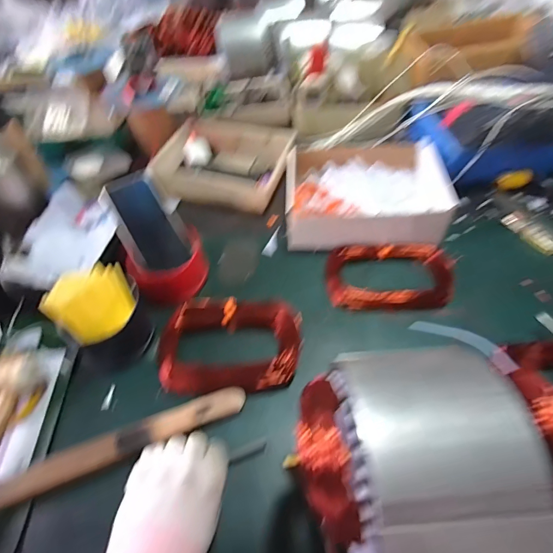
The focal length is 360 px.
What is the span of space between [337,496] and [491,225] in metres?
0.536

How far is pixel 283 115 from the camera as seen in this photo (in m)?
0.810

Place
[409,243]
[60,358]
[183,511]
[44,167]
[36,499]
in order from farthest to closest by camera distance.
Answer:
[44,167]
[409,243]
[60,358]
[36,499]
[183,511]

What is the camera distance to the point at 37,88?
37.31 inches

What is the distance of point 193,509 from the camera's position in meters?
0.308

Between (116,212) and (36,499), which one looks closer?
(36,499)

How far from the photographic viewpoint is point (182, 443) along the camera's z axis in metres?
0.357

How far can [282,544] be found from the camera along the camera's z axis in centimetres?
35.3

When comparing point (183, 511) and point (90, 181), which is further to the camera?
point (90, 181)

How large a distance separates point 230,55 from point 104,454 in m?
0.882

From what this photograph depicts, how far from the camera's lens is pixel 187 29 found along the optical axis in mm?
1061

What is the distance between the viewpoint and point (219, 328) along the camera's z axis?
492mm

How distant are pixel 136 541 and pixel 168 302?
290mm

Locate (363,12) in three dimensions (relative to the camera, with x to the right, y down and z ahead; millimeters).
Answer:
(275, -843, 1121)

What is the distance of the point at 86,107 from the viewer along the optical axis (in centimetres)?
74.6

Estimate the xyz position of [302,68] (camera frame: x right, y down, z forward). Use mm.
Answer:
(56, -458, 773)

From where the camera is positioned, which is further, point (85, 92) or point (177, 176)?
point (85, 92)

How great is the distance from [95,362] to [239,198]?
0.363m

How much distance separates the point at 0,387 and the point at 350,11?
137.7cm

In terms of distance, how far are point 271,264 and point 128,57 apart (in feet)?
1.564

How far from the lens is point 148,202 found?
1.730ft

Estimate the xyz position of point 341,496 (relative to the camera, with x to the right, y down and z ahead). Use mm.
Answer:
(39, 134, 224)

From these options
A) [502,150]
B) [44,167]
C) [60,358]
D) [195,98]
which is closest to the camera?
[60,358]
